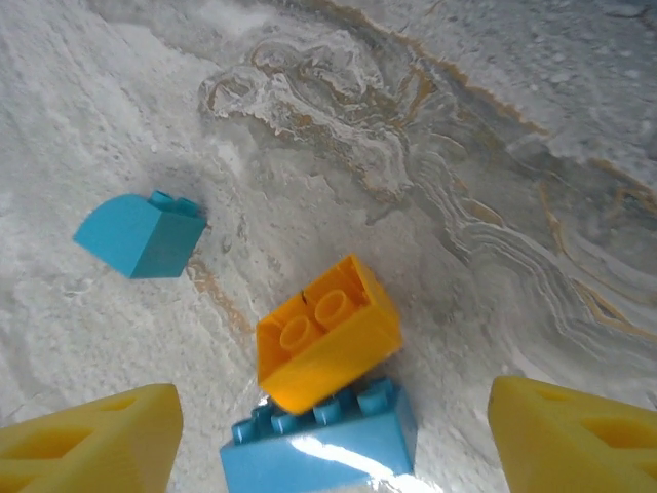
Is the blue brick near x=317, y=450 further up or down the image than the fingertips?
down
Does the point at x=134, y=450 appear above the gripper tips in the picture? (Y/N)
N
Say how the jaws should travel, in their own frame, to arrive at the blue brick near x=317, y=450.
left: 0.2 inches / down: 1.6 inches / forward: 0.7 inches
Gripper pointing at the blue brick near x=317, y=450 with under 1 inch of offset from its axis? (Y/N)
N
